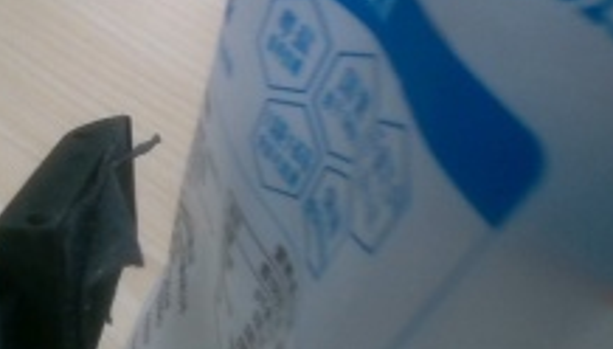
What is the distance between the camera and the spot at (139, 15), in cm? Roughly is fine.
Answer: Its depth is about 34 centimeters.
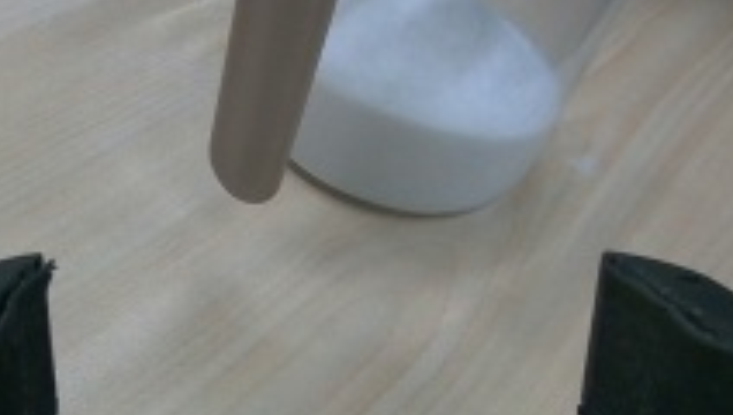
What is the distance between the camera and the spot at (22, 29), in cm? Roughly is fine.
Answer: Its depth is about 20 centimeters.
